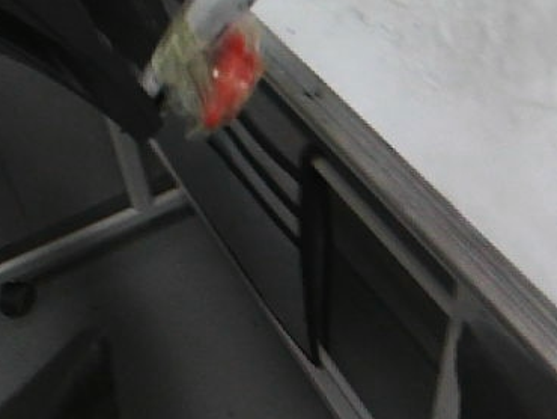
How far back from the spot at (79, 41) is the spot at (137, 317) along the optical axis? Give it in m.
1.080 meters
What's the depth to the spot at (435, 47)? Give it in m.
0.338 meters
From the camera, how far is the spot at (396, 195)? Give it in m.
0.338 meters
